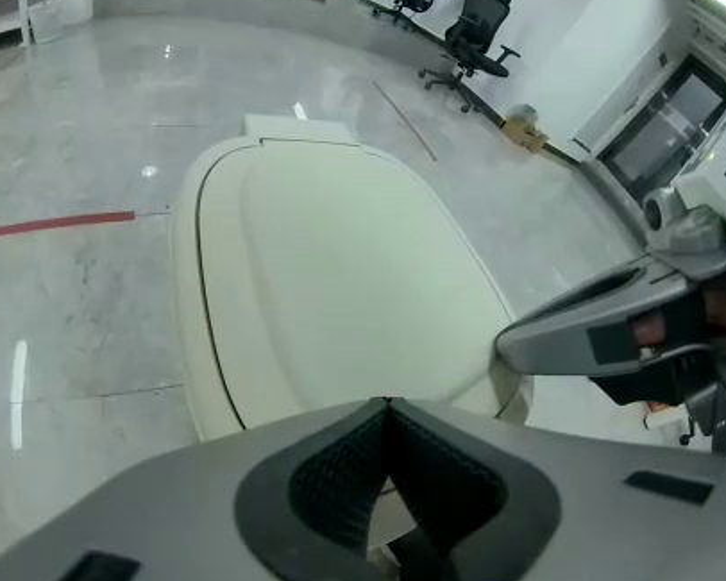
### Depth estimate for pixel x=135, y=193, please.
Maybe 21.0 in.

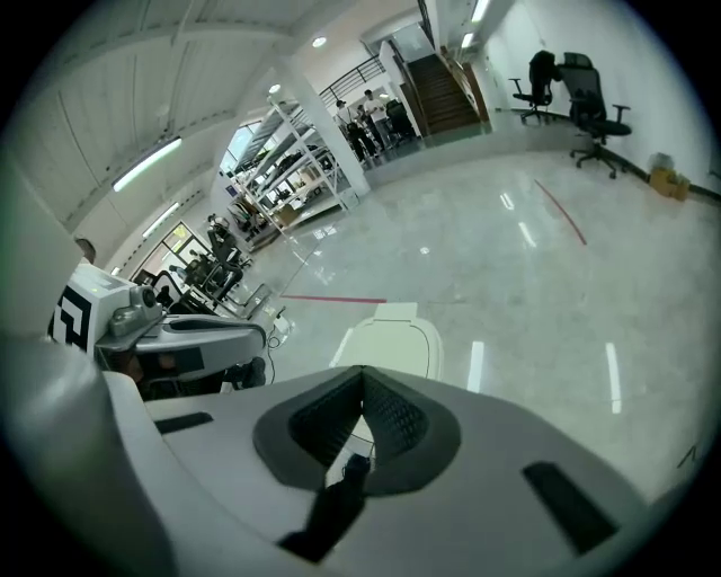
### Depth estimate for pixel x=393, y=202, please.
Maybe 72.9 in.

